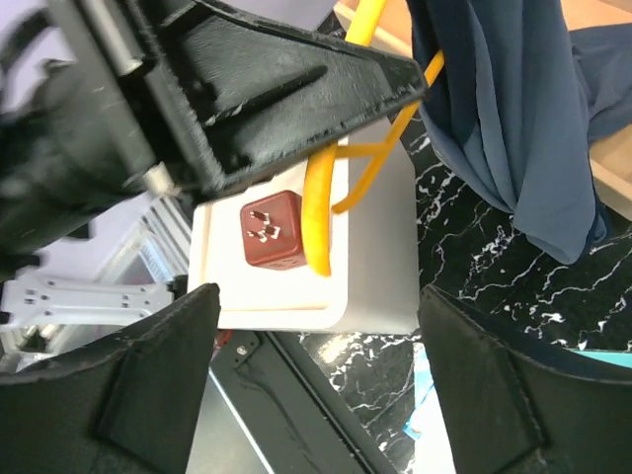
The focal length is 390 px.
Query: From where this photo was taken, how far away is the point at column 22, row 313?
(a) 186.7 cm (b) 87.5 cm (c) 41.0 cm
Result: c
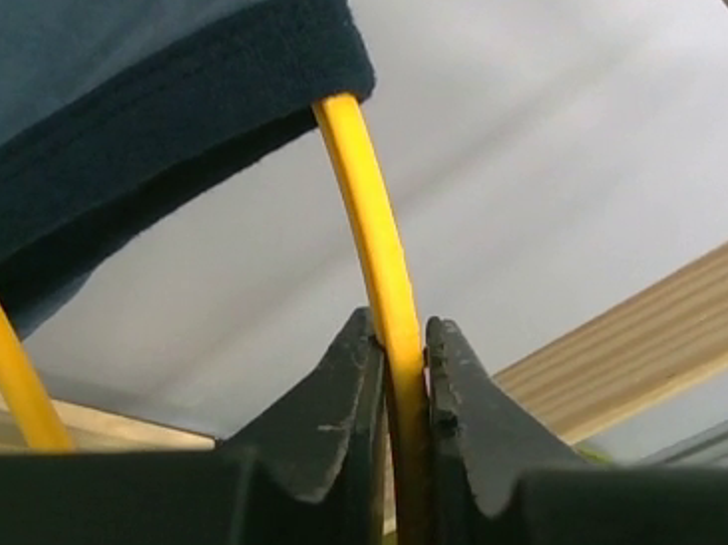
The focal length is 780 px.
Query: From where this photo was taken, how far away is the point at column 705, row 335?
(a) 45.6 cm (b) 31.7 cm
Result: b
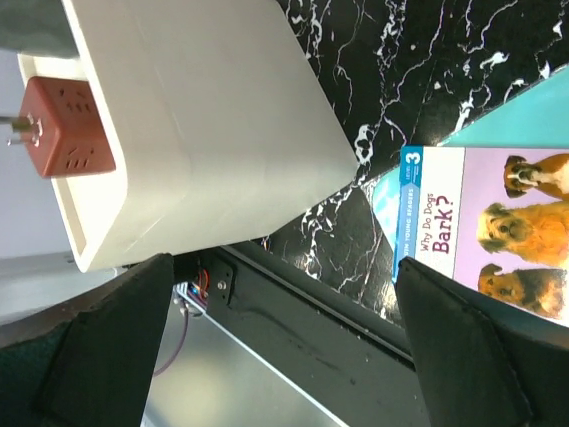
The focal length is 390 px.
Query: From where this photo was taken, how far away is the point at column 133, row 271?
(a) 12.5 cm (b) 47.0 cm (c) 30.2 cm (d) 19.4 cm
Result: a
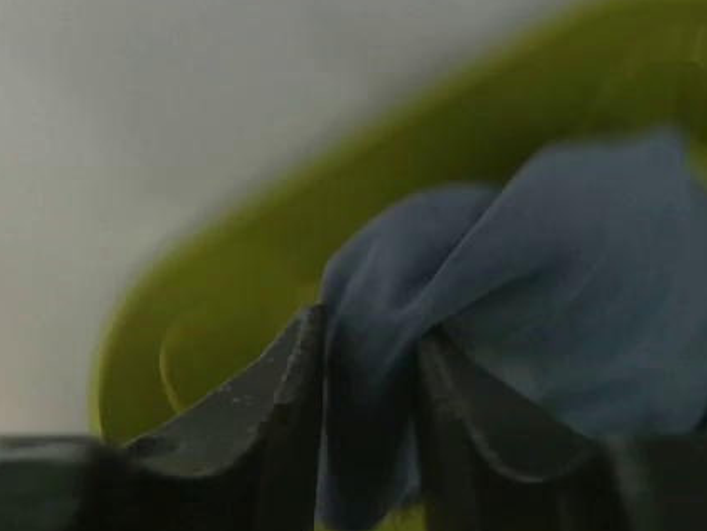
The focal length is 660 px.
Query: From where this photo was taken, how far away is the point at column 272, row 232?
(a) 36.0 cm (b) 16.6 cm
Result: a
